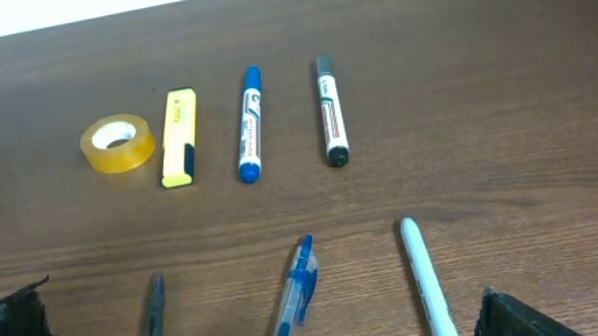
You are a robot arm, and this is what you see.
which way must the tape roll travel sideways to end up centred in the photo?
right

Quick check: is the tape roll more than 40 mm wide?
yes

Relative to the tape roll at (120, 127), how far left/right, up/down and forward/back is the yellow highlighter at (177, 176), using the camera's directions? Answer in millimetres. No need to be exact. Positive means right and down and forward.
(57, 38, -47)

